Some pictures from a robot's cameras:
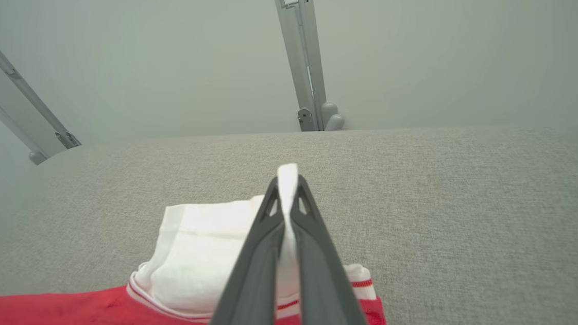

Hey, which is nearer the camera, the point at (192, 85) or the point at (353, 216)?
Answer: point at (353, 216)
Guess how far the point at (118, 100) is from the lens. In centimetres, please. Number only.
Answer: 81.0
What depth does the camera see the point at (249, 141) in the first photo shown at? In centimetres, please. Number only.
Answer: 37.0
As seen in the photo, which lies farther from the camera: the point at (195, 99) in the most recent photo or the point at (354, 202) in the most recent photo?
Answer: point at (195, 99) in the most recent photo
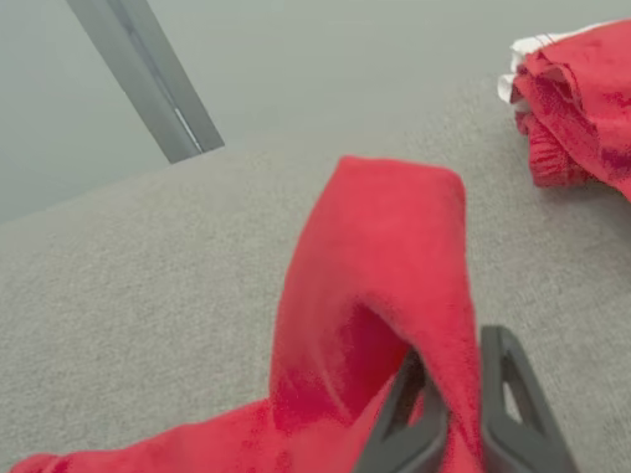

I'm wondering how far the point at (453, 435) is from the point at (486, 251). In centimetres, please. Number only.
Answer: 18.4
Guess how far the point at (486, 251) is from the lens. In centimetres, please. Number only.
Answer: 25.2
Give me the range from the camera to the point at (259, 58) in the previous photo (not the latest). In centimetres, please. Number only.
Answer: 60.6
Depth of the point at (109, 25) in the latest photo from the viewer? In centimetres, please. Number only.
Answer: 76.6
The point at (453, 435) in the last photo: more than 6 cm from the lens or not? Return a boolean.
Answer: true
